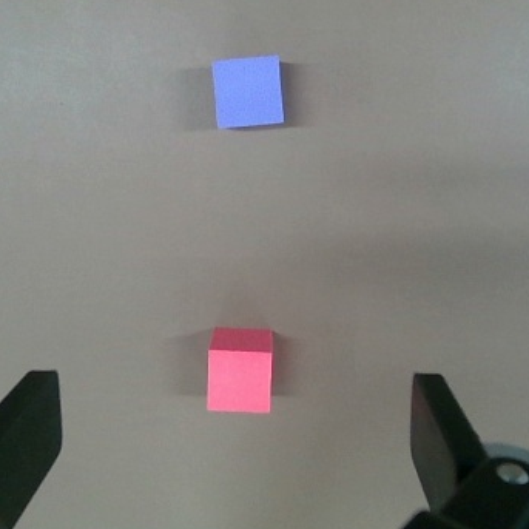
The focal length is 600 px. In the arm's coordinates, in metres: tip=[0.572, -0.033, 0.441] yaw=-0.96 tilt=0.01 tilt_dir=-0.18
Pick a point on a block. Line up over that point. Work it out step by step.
Block: pixel (239, 357)
Spot straight below the gripper: (259, 209)
Offset right in the picture ≈ -0.020 m
Offset up in the picture ≈ -0.134 m
Picture right, in the arm's axes = (cos(yaw), sin(yaw)) = (cos(-0.96), sin(-0.96)) = (0.574, -0.819)
Picture up, in the arm's axes = (-sin(yaw), cos(yaw)) = (0.819, 0.574)
Move = offset right * picture right + offset up * picture up = -0.020 * (0.574, -0.819) + (-0.134) * (0.819, 0.574) = (-0.121, -0.061) m
Target = tip + move = (0.572, -0.033) + (-0.121, -0.061) = (0.451, -0.094) m
Distance to move = sqrt((-0.121)^2 + (-0.061)^2) = 0.136 m
Lined up already (within 0.02 m)? 0.136 >= 0.02, so no
